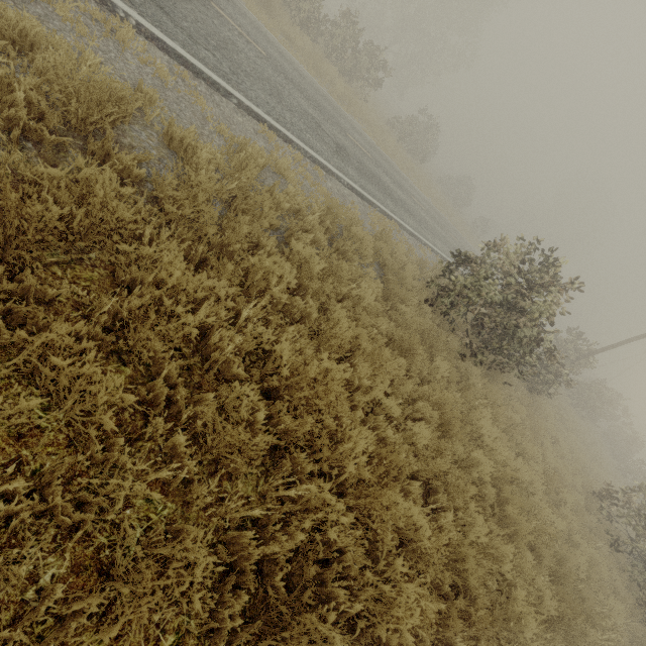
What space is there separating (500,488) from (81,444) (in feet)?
25.1

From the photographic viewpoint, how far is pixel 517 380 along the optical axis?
1257 centimetres

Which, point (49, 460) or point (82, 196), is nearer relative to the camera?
point (49, 460)

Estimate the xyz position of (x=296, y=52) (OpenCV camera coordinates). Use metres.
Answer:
(-1.15, -11.58, 13.85)

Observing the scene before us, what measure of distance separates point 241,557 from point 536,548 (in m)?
6.70

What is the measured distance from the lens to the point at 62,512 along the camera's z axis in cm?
195

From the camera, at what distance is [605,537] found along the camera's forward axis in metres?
10.3

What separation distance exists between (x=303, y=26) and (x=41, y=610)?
76.1 ft

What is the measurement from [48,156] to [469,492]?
6.86 m

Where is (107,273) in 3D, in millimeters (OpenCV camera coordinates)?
(-2054, -476, 3078)

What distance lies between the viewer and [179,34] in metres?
5.95

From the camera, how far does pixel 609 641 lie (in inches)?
237

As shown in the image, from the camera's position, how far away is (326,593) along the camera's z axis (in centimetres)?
289

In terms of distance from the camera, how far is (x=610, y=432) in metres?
28.5

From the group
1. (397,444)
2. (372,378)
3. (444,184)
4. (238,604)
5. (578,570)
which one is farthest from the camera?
(444,184)

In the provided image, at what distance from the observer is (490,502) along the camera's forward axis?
20.2 ft

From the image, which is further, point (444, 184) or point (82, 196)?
point (444, 184)

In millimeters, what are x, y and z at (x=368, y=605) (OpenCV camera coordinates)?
(418, 2569, 2941)

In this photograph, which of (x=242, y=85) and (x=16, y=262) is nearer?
(x=16, y=262)

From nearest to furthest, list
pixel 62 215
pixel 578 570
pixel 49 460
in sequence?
pixel 49 460 → pixel 62 215 → pixel 578 570

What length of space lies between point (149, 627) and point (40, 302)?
2.45 metres
